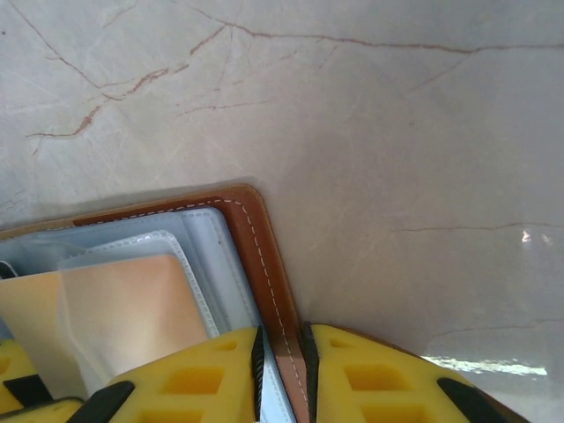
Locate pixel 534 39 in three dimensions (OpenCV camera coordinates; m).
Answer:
(0.041, -0.027, 0.054)

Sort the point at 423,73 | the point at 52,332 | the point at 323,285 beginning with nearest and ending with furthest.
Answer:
the point at 423,73 < the point at 323,285 < the point at 52,332

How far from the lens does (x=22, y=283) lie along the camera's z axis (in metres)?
0.10

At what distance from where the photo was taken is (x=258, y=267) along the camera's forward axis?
86 mm

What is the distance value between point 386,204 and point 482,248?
0.069 feet

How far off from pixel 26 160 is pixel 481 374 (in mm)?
135

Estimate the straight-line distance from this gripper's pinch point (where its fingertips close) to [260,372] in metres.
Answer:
0.01

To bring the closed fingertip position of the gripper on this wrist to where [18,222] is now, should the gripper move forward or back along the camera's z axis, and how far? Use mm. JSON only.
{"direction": "forward", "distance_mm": 20}

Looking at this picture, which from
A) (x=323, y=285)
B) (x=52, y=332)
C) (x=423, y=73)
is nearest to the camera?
(x=423, y=73)

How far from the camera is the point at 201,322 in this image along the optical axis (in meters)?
0.10

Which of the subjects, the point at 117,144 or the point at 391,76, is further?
the point at 117,144

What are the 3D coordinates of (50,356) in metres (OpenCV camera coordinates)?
(-0.072, 0.045, 0.108)

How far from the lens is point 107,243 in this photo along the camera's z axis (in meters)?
0.10

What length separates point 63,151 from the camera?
0.310 feet

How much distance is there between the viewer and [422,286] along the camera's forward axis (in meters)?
0.08

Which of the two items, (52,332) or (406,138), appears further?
(52,332)

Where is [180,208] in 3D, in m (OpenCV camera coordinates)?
(-0.025, -0.001, 0.087)

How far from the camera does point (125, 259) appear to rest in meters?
0.10

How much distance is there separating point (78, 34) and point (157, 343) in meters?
0.08

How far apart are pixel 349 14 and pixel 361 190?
33 mm

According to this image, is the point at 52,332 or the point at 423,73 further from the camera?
the point at 52,332

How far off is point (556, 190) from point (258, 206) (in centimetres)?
5.8

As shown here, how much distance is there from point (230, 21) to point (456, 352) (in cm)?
8.9

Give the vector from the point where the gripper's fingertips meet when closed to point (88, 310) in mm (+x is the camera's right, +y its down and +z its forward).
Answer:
(-58, -6, 10)

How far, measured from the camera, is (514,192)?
0.06 metres

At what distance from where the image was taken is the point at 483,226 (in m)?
0.07

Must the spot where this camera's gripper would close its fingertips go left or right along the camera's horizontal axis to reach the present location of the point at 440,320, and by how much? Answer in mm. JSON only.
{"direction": "right", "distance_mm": 36}
